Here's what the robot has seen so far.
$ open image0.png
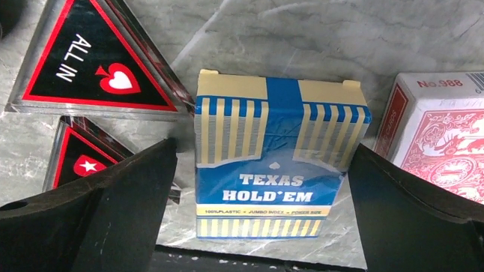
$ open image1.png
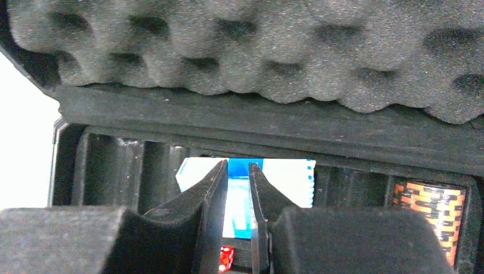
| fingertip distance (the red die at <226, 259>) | 10 cm |
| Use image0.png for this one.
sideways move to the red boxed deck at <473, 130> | Right: 9 cm |
